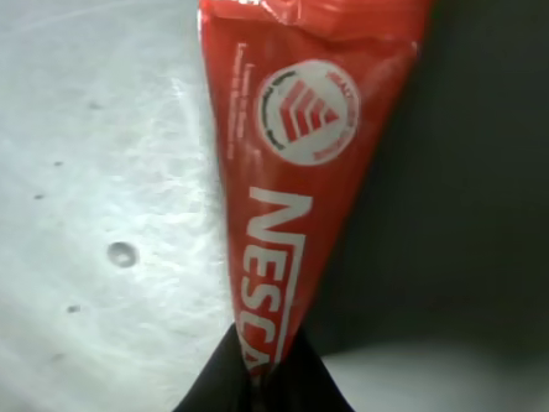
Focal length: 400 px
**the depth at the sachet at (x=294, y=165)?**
Close to 2.4 inches.

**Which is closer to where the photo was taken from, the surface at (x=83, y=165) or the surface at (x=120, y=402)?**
The surface at (x=83, y=165) is in front.

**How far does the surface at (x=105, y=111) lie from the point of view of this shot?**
Looks like 2.9 inches.

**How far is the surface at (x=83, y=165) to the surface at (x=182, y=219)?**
It's about 0.9 inches.

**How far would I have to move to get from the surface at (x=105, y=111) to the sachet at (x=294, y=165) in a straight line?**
Best guess: 1.5 inches.

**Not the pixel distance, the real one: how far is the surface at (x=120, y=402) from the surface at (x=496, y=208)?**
Estimated: 4.2 inches.

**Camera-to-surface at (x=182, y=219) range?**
Looks like 3.3 inches.

